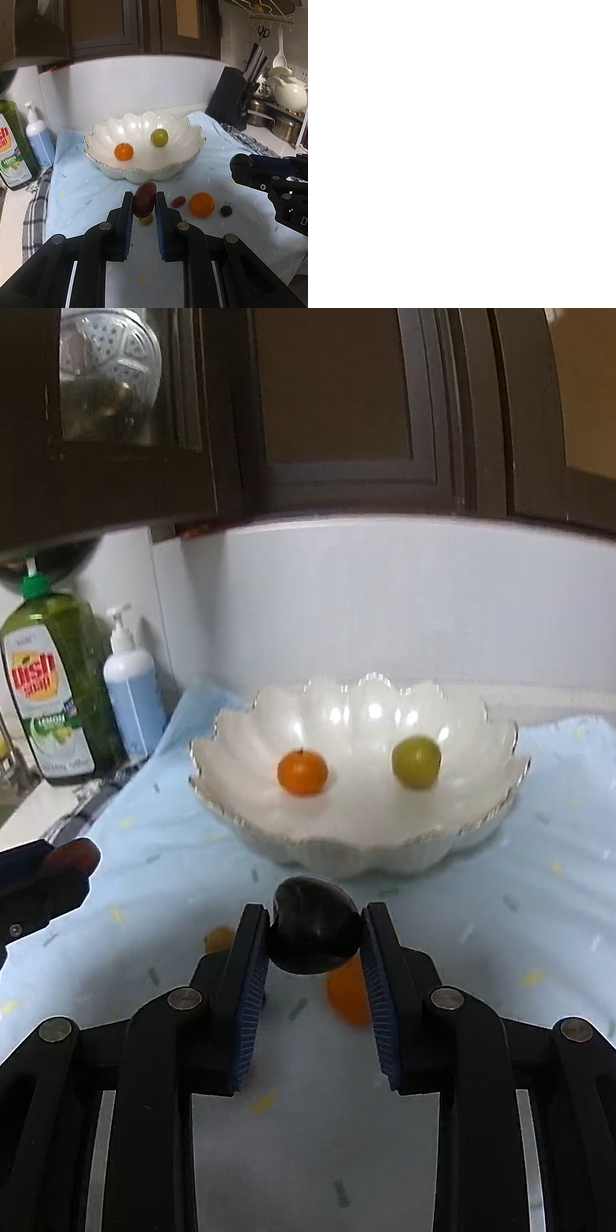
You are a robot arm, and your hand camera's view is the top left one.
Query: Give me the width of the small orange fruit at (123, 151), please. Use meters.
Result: 0.048 meters
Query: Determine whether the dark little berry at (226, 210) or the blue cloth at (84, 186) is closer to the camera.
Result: The dark little berry
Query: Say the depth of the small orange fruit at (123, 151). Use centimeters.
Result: 36.7 centimeters
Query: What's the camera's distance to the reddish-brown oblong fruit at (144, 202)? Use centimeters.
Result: 11.3 centimeters
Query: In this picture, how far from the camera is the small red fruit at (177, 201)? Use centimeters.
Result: 26.9 centimeters
